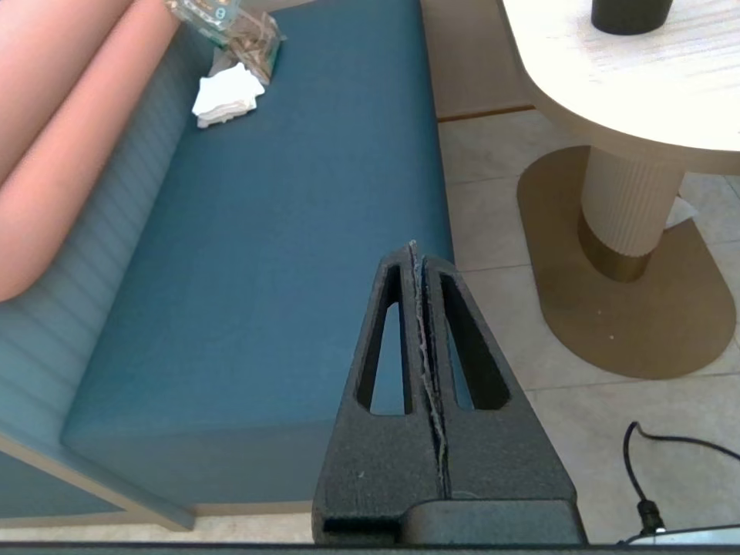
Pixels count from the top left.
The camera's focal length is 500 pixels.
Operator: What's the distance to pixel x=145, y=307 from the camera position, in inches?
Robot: It's 27.7 in away.
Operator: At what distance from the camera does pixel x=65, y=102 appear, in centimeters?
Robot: 69.2 cm.
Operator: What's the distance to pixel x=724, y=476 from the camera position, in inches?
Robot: 33.2 in, roughly.
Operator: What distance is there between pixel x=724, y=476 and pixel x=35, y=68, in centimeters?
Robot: Just about 122.1 cm.
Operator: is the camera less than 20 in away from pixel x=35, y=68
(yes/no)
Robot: No
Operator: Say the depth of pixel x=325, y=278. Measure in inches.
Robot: 26.7 in or so.
